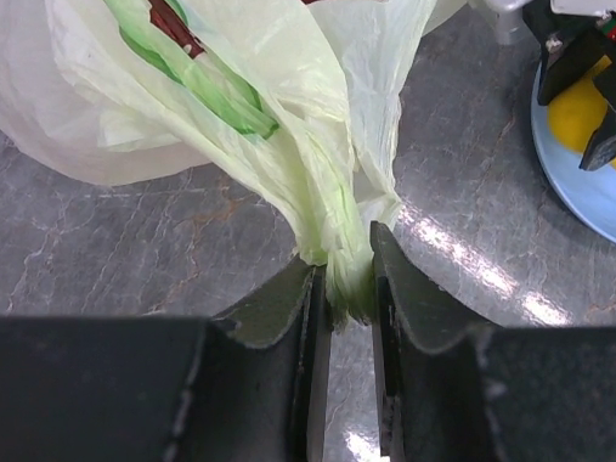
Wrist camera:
Moving the thin pale yellow-green plastic bag at (205, 52) the greatest distance sideways to touch a side border, which border, right or left, would it touch?
Answer:
Right
Would a gripper entering from the right border of the photo reach the thin pale yellow-green plastic bag at (205, 52) sooner than one entering from the left border?
Answer:
No
